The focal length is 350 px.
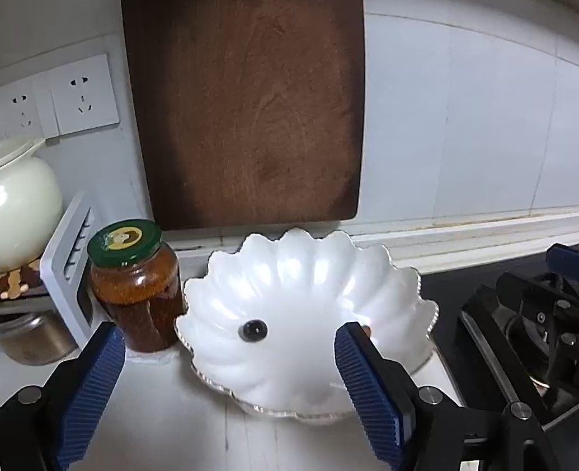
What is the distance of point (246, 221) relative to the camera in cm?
43.6

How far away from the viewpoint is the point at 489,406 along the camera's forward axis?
301 mm

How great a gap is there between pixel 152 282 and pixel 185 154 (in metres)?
0.153

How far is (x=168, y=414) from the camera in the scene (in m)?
0.306

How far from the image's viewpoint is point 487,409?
0.299 meters

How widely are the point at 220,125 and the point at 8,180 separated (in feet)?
0.788

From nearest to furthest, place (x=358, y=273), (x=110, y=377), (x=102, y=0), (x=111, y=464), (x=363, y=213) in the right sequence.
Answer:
(x=110, y=377)
(x=111, y=464)
(x=102, y=0)
(x=358, y=273)
(x=363, y=213)

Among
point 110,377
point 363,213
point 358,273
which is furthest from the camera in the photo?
point 363,213

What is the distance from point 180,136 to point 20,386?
0.373 metres

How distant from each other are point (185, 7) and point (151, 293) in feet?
0.993

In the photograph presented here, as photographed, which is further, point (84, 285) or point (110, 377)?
point (84, 285)

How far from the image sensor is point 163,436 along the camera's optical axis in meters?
0.284

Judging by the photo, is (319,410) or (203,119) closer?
(319,410)

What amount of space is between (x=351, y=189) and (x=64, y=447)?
1.353 feet

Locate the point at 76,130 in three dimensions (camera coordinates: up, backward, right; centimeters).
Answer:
(13.3, -35.4, -26.0)

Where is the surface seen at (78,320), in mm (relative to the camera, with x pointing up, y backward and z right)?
(-85, -286, -206)

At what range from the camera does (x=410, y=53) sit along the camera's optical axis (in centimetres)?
37.9

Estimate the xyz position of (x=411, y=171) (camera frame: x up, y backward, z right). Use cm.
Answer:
(9.1, -47.3, 17.9)

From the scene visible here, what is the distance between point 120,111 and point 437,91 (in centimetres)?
41.4

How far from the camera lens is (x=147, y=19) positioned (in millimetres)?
288

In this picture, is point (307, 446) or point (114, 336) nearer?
point (114, 336)

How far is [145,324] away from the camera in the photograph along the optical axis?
33.7 cm

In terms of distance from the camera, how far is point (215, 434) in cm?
29.3
